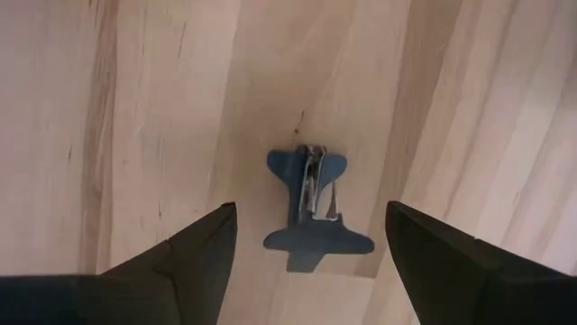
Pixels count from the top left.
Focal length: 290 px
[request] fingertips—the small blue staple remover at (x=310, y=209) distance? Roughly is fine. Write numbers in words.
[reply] three centimetres
